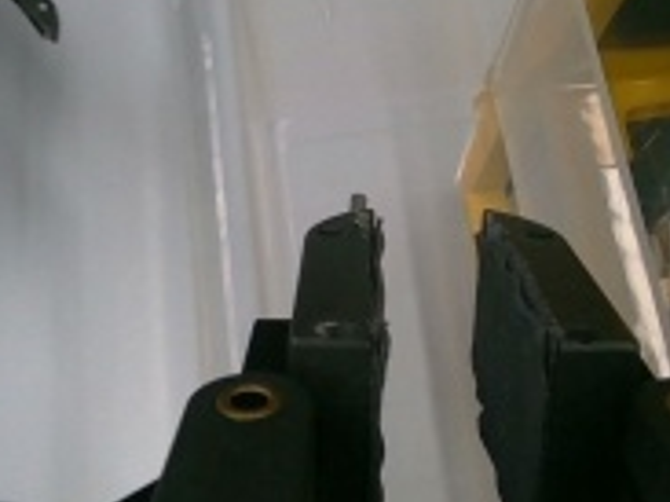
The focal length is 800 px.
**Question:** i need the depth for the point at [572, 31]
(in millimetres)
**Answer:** ~161 mm

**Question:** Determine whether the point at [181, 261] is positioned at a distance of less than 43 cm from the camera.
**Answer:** Yes

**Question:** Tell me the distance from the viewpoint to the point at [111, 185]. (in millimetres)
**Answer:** ~352 mm

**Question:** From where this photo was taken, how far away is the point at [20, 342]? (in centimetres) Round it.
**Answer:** ~33 cm

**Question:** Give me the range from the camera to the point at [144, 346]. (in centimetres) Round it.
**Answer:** ~33 cm

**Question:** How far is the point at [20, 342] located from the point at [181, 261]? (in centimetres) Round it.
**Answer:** ~7 cm

